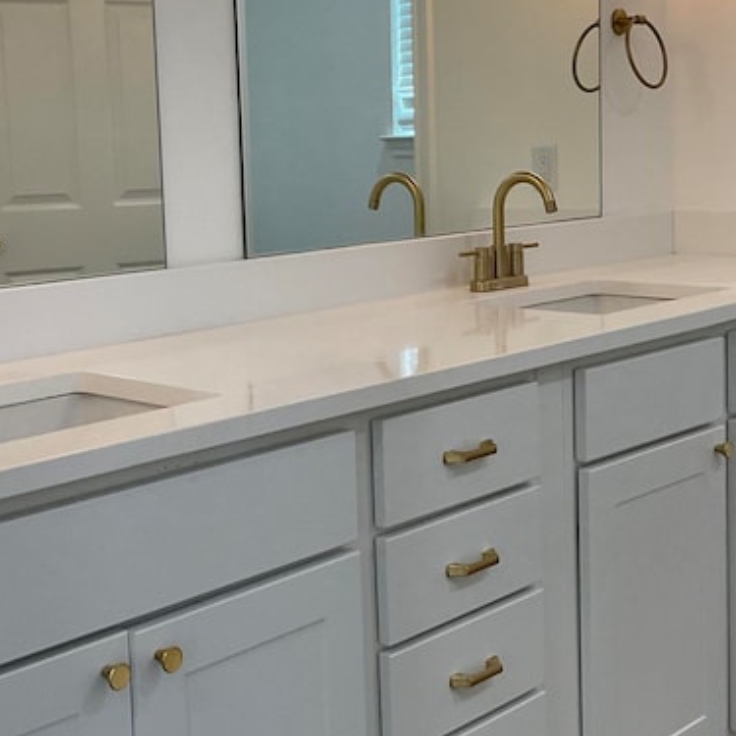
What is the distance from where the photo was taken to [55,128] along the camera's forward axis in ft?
6.20

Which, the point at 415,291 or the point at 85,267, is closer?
the point at 85,267

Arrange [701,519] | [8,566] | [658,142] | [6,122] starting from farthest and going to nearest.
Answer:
[658,142] > [701,519] > [6,122] > [8,566]

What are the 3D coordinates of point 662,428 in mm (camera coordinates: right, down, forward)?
(452, 92, 2110)

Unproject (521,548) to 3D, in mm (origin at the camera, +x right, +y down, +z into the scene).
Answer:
(205, 242, 1855)

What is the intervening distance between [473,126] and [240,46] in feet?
1.98

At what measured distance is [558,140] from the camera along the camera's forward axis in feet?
9.02

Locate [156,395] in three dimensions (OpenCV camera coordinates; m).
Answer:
(-0.25, 0.03, 1.61)

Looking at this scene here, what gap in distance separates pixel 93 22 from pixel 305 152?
0.44 metres

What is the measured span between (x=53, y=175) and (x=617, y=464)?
91 centimetres

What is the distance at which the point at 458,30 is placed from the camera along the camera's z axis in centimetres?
250

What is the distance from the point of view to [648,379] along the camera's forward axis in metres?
2.06

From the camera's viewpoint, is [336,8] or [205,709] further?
[336,8]

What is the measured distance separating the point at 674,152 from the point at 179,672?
2.01 m

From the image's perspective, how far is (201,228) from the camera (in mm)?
2079

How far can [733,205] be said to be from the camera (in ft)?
9.68

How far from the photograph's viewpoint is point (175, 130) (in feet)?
6.67

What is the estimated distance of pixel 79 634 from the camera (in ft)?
4.24

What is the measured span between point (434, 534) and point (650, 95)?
1.57 m

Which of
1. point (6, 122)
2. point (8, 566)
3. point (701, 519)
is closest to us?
point (8, 566)

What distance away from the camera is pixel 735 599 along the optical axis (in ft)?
7.59

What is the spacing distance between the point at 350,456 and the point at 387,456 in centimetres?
8
